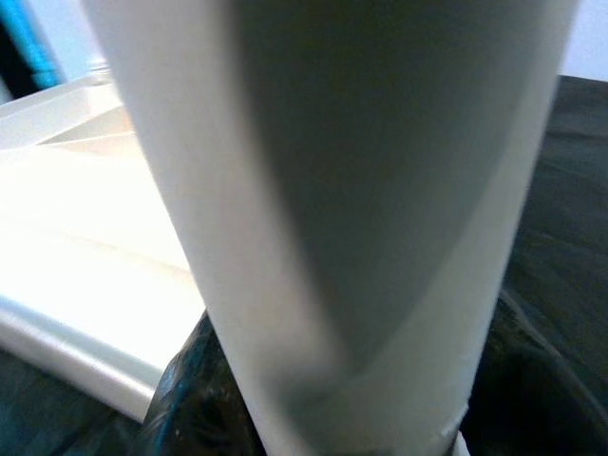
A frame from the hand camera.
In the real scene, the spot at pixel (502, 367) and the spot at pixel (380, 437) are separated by 2.2 cm, point to point.
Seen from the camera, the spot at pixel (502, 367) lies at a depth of 5.9 cm.
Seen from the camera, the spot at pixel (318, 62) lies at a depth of 4.2 cm.
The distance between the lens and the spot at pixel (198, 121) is 4.9 cm.
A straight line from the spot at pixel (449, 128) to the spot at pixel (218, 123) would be 2.8 cm long.
